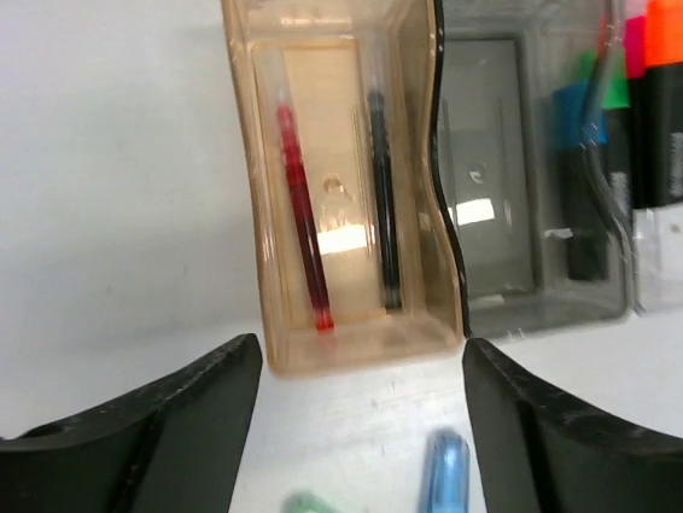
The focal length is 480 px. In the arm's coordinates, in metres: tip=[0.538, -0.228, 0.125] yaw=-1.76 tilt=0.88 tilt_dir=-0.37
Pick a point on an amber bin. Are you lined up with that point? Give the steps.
Amber bin: pixel (349, 344)
Where the gripper would land if it went straight down: (326, 322)
Gap right in the image ≈ 0.006 m
Gap up in the image ≈ -0.007 m
Image right, in the arm's axes = (cos(yaw), sin(yaw)) = (cos(-1.76), sin(-1.76)) = (-0.188, -0.982)
Image up, in the arm's axes = (-sin(yaw), cos(yaw)) = (0.982, -0.188)
Move = gap right · image right + gap up · image up = 0.006 · (-0.188, -0.982) + (-0.007) · (0.982, -0.188) = (-0.008, -0.005) m
Target = tip + move = (0.538, -0.228) + (-0.008, -0.005) = (0.530, -0.233) m
Distance to move = √((-0.008)² + (-0.005)²) = 0.009 m
Lined up (within 0.02 m)? 0.009 < 0.02, so yes
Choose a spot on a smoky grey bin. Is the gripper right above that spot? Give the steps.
Smoky grey bin: pixel (483, 181)
Where the gripper would land if it went straight down: (326, 322)
Gap right in the image ≈ 0.086 m
Gap up in the image ≈ 0.077 m
Image right, in the arm's axes = (cos(yaw), sin(yaw)) = (cos(-1.76), sin(-1.76)) = (-0.188, -0.982)
Image up, in the arm's axes = (-sin(yaw), cos(yaw)) = (0.982, -0.188)
Move = gap right · image right + gap up · image up = 0.086 · (-0.188, -0.982) + 0.077 · (0.982, -0.188) = (0.059, -0.099) m
Target = tip + move = (0.538, -0.228) + (0.059, -0.099) = (0.597, -0.327) m
Distance to move = √(0.059² + (-0.099)²) = 0.115 m
Lined up (within 0.02 m)? 0.115 ≥ 0.02, so no
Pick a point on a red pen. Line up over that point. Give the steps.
Red pen: pixel (302, 217)
Where the gripper would land if it went straight down: (326, 322)
Gap right in the image ≈ -0.013 m
Gap up in the image ≈ 0.052 m
Image right, in the arm's axes = (cos(yaw), sin(yaw)) = (cos(-1.76), sin(-1.76)) = (-0.188, -0.982)
Image up, in the arm's axes = (-sin(yaw), cos(yaw)) = (0.982, -0.188)
Move = gap right · image right + gap up · image up = -0.013 · (-0.188, -0.982) + 0.052 · (0.982, -0.188) = (0.054, 0.003) m
Target = tip + move = (0.538, -0.228) + (0.054, 0.003) = (0.592, -0.225) m
Distance to move = √(0.054² + 0.003²) = 0.054 m
Lined up already (within 0.02 m)? 0.054 ≥ 0.02, so no
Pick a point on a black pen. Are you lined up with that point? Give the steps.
Black pen: pixel (384, 207)
Where the gripper would land if it went straight down: (326, 322)
Gap right in the image ≈ 0.028 m
Gap up in the image ≈ 0.059 m
Image right, in the arm's axes = (cos(yaw), sin(yaw)) = (cos(-1.76), sin(-1.76)) = (-0.188, -0.982)
Image up, in the arm's axes = (-sin(yaw), cos(yaw)) = (0.982, -0.188)
Move = gap right · image right + gap up · image up = 0.028 · (-0.188, -0.982) + 0.059 · (0.982, -0.188) = (0.053, -0.039) m
Target = tip + move = (0.538, -0.228) + (0.053, -0.039) = (0.591, -0.267) m
Distance to move = √(0.053² + (-0.039)²) = 0.066 m
Lined up (within 0.02 m)? 0.066 ≥ 0.02, so no
